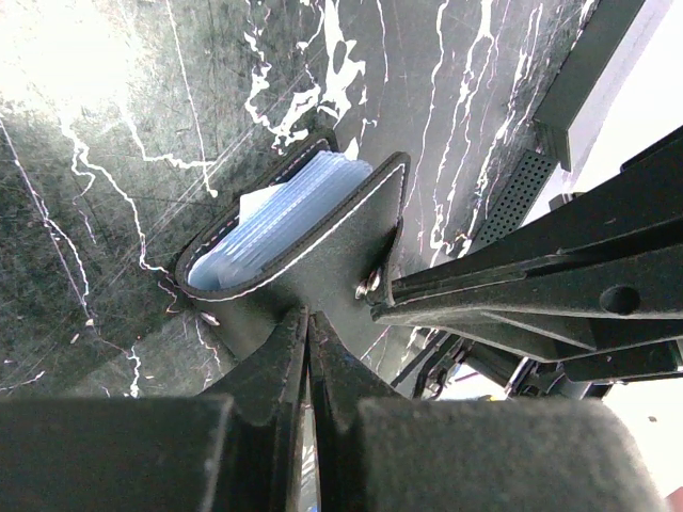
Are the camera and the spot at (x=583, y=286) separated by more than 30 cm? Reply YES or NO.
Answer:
NO
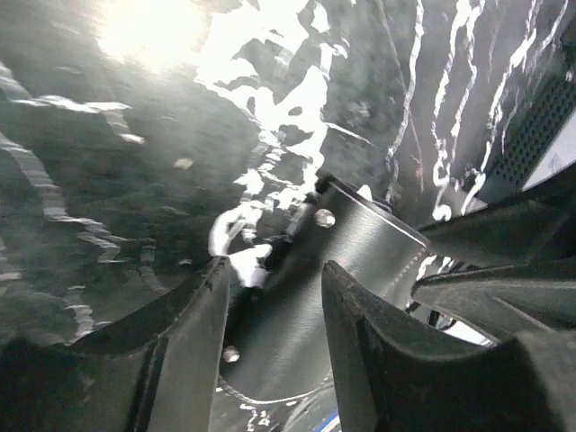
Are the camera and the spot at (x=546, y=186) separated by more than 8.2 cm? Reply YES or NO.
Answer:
YES
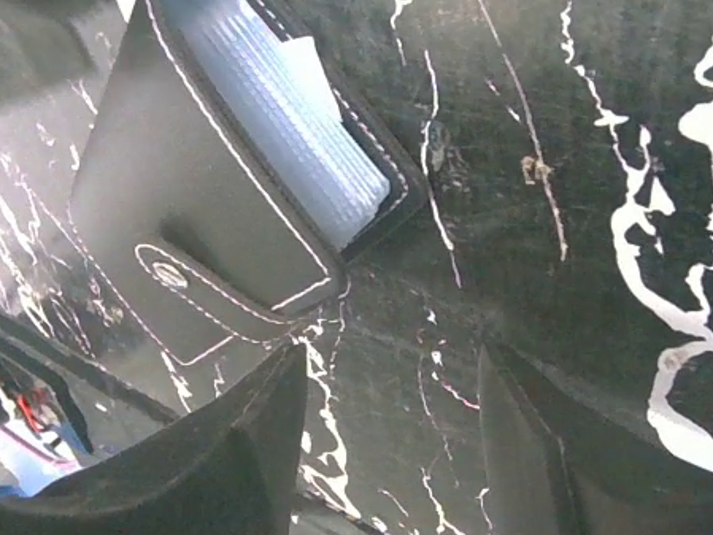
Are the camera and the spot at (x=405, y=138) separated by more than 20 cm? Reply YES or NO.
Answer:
NO
